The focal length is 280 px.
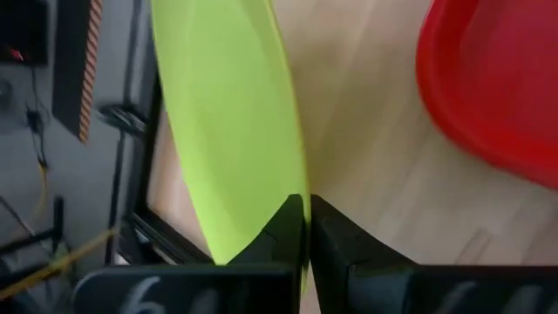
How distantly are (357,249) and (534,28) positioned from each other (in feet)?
0.605

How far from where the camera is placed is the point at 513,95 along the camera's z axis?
0.168m

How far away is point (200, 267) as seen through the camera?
0.035m

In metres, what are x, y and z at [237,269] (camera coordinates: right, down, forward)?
(-0.005, 0.014, 0.035)

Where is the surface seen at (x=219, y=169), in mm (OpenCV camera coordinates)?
(-41, 7, 190)

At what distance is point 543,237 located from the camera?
17.7 cm

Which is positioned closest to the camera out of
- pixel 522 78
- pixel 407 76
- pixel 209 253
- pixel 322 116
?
pixel 522 78

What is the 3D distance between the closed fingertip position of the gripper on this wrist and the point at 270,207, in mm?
36

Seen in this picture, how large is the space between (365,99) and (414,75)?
0.038 m

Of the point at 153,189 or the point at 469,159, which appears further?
the point at 153,189

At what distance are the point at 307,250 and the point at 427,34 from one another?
15.7 cm

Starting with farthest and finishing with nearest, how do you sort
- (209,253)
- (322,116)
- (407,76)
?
(209,253) → (322,116) → (407,76)

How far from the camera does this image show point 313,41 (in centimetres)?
23.1

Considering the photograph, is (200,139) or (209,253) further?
(209,253)

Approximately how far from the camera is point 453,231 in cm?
20.4

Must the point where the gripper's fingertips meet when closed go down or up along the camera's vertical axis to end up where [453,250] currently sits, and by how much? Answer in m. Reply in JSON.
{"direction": "down", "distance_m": 0.048}

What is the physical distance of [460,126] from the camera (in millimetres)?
174

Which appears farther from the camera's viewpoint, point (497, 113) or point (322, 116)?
point (322, 116)

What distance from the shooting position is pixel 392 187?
0.727ft

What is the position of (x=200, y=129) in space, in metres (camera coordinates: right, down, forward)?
(-0.057, -0.021, 0.200)

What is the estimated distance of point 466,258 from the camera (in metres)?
0.203

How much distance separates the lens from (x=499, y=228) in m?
0.189

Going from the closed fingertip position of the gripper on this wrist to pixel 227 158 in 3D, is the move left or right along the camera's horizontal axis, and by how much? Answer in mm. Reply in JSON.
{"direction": "left", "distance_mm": 44}

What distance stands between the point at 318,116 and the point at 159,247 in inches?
11.37

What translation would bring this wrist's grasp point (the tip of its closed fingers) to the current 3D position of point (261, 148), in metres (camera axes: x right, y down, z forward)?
(-0.020, -0.024, 0.034)

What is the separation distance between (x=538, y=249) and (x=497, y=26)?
143 mm
